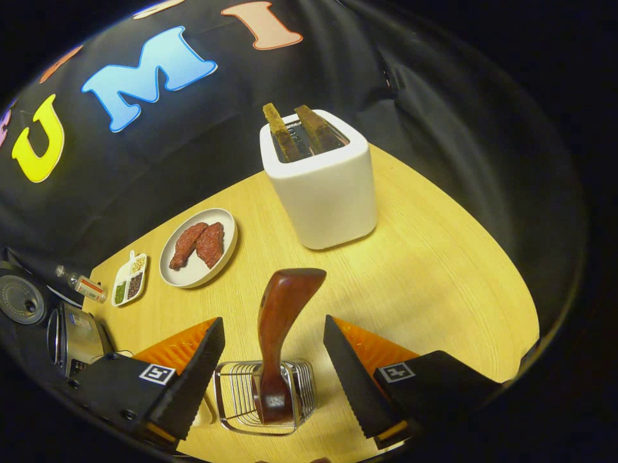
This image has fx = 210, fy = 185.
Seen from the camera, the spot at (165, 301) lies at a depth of 307 mm.
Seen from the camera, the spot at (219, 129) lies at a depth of 453 mm.
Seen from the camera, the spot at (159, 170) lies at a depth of 442 mm.
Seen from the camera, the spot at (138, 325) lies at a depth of 277 mm.
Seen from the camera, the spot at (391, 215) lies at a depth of 304 mm.
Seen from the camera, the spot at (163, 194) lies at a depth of 492 mm.
